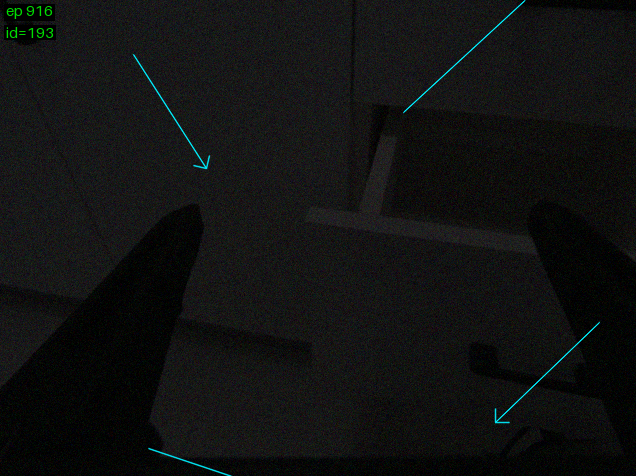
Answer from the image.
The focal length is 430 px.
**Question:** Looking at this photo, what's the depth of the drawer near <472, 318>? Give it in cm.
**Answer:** 32.6 cm.

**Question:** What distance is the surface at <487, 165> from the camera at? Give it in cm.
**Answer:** 64.8 cm.

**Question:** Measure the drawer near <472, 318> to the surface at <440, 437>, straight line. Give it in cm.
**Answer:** 43.7 cm.

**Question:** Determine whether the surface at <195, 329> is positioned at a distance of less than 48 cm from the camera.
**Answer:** No.

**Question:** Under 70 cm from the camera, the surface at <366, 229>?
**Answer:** Yes.

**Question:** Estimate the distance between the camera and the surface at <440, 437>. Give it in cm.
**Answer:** 67.2 cm.

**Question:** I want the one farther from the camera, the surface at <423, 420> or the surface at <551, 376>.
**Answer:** The surface at <423, 420>.

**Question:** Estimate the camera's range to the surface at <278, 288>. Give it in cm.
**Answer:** 64.0 cm.

